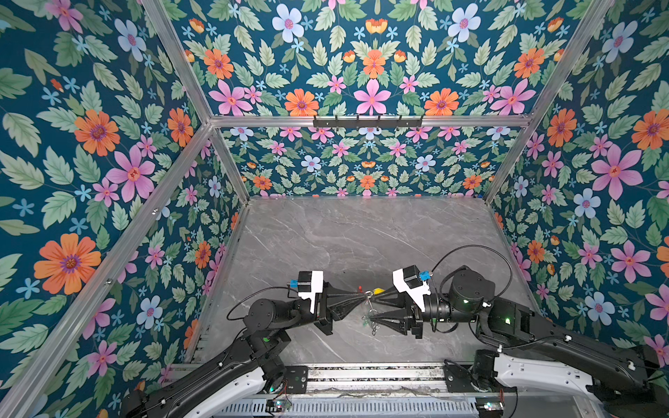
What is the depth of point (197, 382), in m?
0.466
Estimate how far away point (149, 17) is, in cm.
69.4
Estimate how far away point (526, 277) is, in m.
1.015
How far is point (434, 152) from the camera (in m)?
1.083
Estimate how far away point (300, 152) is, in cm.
107.4
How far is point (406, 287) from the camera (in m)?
0.464
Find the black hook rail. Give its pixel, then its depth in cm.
(358, 123), 94.5 cm
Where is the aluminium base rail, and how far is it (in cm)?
(344, 381), 76.9 cm
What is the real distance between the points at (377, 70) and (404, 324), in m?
0.764
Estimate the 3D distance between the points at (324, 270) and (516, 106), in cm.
93.6
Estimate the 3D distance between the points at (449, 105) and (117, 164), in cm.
100.2
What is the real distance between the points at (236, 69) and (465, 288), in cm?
91.5
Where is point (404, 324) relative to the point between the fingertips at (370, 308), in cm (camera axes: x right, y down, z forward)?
6.5, 2.1, -3.0
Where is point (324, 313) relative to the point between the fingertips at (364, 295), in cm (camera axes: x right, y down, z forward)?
-7.9, 2.6, -2.9
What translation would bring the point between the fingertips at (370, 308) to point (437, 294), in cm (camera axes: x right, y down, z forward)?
13.5, -3.5, -1.8
